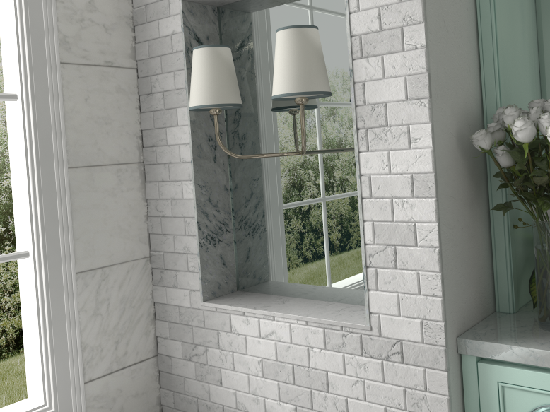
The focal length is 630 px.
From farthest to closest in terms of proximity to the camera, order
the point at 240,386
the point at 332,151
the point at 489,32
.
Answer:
the point at 240,386, the point at 332,151, the point at 489,32

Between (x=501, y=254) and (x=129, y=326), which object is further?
(x=129, y=326)

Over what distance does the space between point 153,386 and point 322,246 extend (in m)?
0.90

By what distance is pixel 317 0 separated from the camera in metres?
2.05

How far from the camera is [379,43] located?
1717mm

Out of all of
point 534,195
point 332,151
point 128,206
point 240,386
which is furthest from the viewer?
point 128,206

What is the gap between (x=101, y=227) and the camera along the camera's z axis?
229cm

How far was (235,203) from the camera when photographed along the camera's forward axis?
239cm

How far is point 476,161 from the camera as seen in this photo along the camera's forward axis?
1.89 m

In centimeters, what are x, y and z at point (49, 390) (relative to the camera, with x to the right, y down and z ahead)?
(-74, 61, 214)

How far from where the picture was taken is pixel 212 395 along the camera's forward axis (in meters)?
2.32

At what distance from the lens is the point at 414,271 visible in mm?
1737

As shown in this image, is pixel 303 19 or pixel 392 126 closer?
pixel 392 126

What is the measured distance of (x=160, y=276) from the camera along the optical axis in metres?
2.44

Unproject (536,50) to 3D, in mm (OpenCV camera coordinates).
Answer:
(927, -551, 2169)

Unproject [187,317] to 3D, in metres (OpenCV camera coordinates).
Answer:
(-0.32, 0.41, 2.36)

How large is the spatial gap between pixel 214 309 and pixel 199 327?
0.12m

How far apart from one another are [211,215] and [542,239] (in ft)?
3.74

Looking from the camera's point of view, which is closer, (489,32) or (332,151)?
(489,32)

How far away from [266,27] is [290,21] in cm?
11

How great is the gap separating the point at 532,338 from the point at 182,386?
1305mm

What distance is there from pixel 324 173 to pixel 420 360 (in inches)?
26.9

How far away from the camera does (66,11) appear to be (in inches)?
85.0
